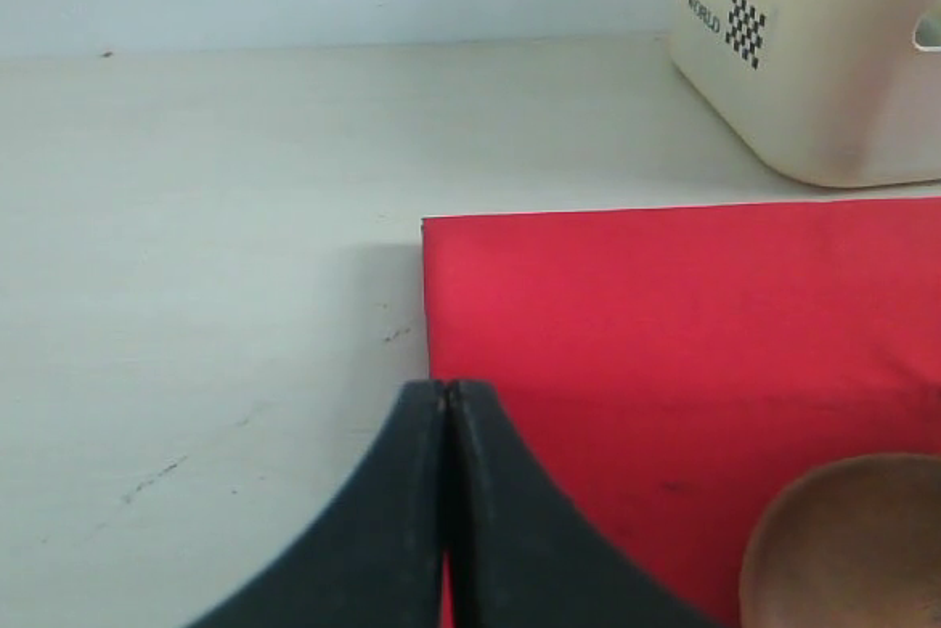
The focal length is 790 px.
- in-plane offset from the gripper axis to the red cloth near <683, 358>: 4.1 inches to the right, 4.1 inches down.
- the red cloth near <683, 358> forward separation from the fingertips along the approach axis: 8.1 inches.
